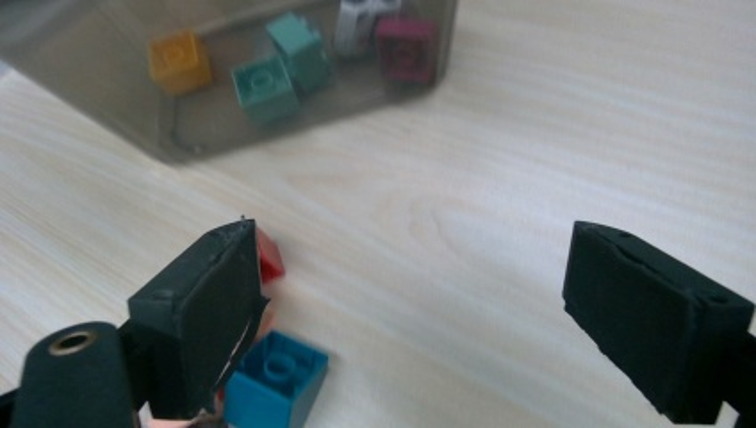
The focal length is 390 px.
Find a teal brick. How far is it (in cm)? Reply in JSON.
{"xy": [266, 95], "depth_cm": 20.5}
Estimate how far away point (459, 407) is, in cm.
16.7
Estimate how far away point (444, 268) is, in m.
0.194
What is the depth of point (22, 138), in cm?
27.3
